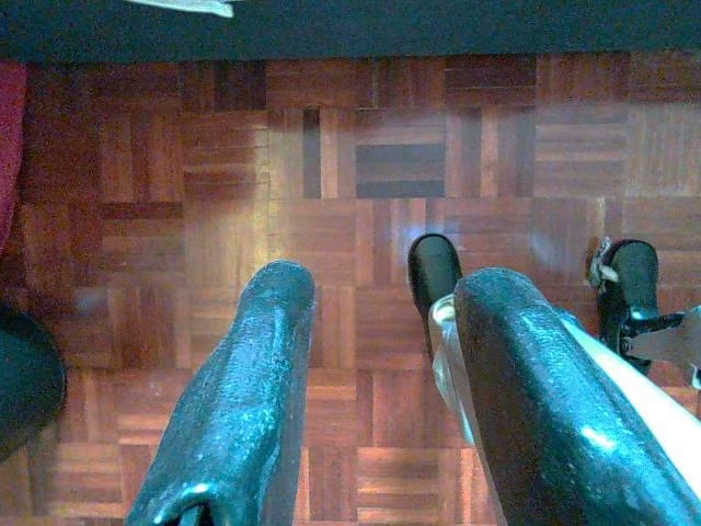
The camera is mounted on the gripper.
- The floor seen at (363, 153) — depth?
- ~0.654 m
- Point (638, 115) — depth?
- ~0.632 m
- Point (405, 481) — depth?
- ~0.716 m
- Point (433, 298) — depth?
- ~0.599 m
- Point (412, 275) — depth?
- ~0.649 m
